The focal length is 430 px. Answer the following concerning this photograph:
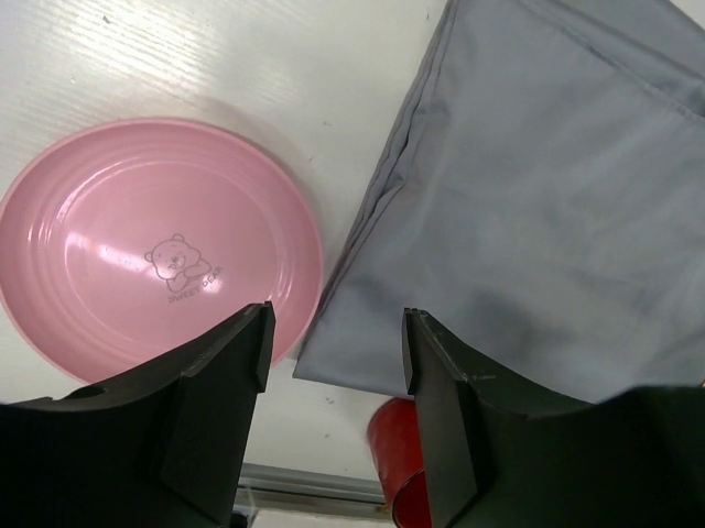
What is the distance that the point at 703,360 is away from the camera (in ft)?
1.62

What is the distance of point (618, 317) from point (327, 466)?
32.7cm

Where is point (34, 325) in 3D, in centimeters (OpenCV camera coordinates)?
(-20.4, 3.7, 27.4)

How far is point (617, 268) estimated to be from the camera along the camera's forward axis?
0.41 metres

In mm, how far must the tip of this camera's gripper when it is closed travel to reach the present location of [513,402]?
87

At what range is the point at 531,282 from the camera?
1.267 ft

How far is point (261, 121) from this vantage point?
0.919ft

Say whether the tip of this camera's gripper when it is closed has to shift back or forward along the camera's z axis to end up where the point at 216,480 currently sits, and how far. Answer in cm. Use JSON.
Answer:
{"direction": "back", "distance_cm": 4.8}

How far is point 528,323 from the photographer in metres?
0.41

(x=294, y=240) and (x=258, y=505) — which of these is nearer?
(x=294, y=240)

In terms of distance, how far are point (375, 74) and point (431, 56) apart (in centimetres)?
4.0

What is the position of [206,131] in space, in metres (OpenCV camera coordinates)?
(-0.087, -0.082, 0.257)

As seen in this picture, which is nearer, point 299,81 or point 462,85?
point 299,81

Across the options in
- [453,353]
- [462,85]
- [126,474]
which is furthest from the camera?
[462,85]

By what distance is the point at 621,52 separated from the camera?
322 millimetres

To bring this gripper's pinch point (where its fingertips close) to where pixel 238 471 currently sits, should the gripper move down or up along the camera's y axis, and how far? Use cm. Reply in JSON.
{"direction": "down", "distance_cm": 4.1}

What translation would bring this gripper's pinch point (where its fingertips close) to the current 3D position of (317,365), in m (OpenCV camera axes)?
(-0.022, 0.062, 0.201)

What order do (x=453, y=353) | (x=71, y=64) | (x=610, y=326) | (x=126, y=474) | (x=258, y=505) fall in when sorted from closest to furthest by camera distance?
1. (x=126, y=474)
2. (x=453, y=353)
3. (x=71, y=64)
4. (x=258, y=505)
5. (x=610, y=326)

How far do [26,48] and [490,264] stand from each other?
0.34 meters

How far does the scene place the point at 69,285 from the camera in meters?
0.29

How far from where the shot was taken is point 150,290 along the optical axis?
0.996ft

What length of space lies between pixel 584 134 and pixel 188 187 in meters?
0.30

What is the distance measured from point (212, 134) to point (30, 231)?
0.13 meters

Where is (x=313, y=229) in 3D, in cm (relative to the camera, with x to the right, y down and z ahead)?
(-2.7, -2.6, 29.6)

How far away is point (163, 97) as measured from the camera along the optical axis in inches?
10.24

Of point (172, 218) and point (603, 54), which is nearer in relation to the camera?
point (172, 218)

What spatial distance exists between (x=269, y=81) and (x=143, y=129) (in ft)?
0.27
